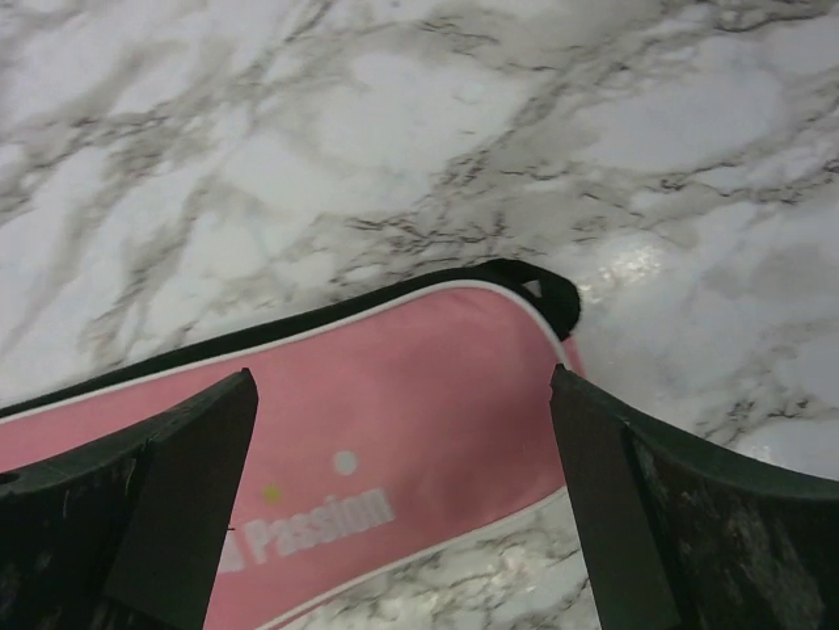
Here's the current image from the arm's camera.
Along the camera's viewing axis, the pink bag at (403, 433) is 20.3 centimeters out.
